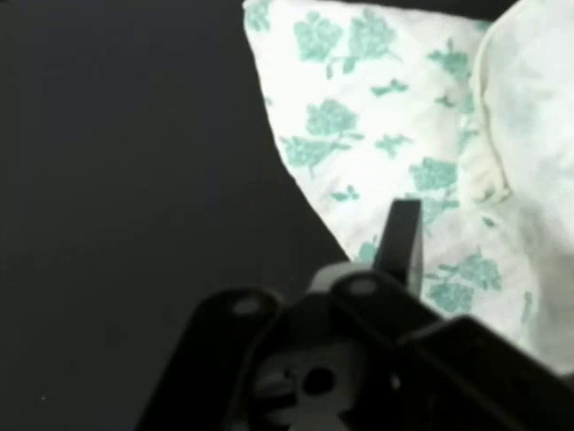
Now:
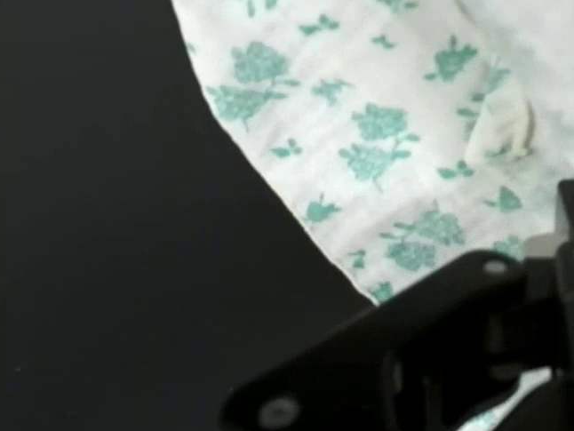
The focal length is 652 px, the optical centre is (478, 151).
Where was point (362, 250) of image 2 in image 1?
hidden
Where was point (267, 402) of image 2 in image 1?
on the gripper
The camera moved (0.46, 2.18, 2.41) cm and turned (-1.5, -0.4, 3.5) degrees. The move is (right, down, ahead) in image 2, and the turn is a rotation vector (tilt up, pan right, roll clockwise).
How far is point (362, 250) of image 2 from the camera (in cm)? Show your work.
Match in image 1: hidden, so can't triangulate
Depth ≈ 18.0 cm
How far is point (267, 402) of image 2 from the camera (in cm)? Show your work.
Match in image 1: it moves with the camera, so can't triangulate
Depth ≈ 8.6 cm
